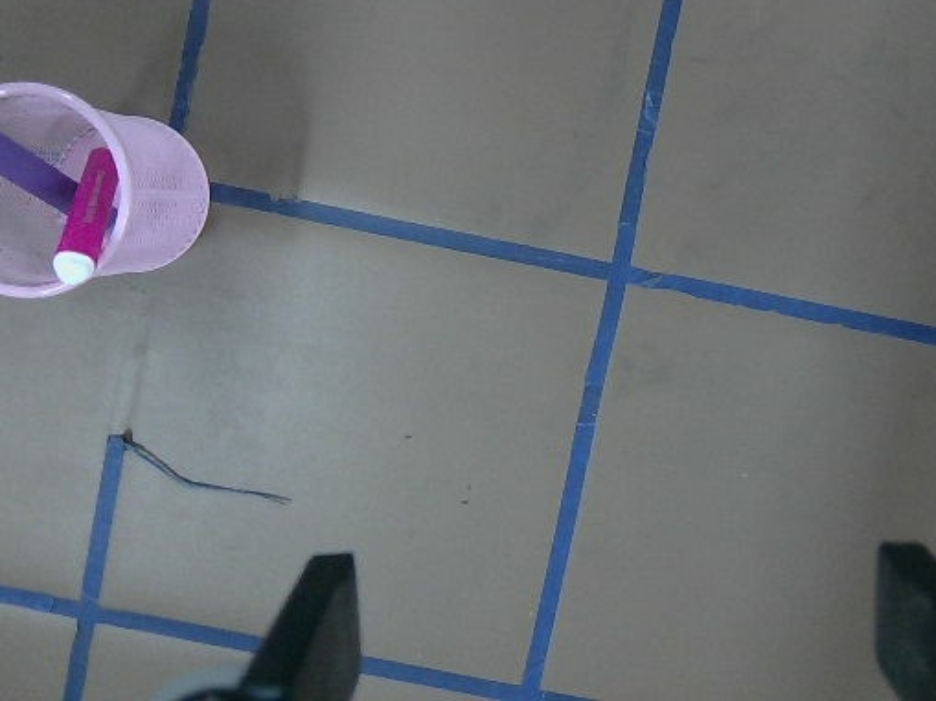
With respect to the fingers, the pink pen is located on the left.
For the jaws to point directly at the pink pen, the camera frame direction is up.
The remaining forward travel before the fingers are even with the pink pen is 0.183m.
